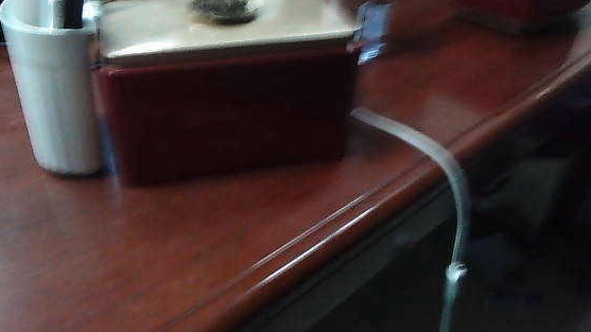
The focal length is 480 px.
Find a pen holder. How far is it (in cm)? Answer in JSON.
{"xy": [50, 58], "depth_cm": 27.8}
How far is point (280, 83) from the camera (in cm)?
29.7
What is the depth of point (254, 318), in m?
0.258
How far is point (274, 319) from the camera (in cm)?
27.1
